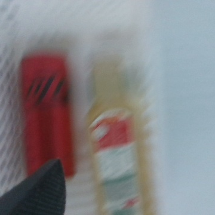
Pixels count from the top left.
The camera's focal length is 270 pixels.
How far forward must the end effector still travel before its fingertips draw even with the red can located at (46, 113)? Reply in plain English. I'd say 15.5 cm.
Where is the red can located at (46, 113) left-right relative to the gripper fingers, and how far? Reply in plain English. It comes to 9.9 cm left.
